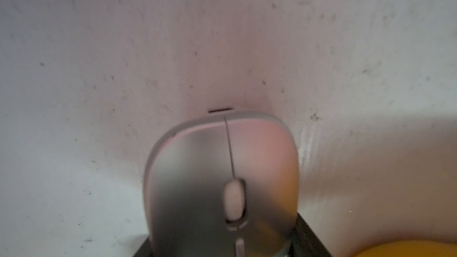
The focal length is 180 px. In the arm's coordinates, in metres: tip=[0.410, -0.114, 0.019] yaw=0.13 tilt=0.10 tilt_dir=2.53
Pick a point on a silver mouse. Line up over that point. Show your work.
Silver mouse: pixel (240, 229)
Spot straight below the gripper: (233, 221)
Offset right in the image ~ 0.004 m
Offset up in the image ~ 0.020 m, ignoring height (the point only appears below the landing spot because of the viewpoint)
Image right, in the arm's axes = (cos(yaw), sin(yaw)) = (cos(0.13), sin(0.13)) = (0.992, 0.130)
Image up, in the arm's axes = (-sin(yaw), cos(yaw)) = (-0.130, 0.992)
Move = offset right * image right + offset up * image up = 0.004 * (0.992, 0.130) + 0.020 * (-0.130, 0.992) = (0.001, 0.020) m
Goal = tip + move = (0.410, -0.114) + (0.001, 0.020) = (0.411, -0.094) m
Length of the move = sqrt(0.001**2 + 0.020**2) = 0.02002 m
Lined up before moving (within 0.02 m)? 0.02002 >= 0.02, so no
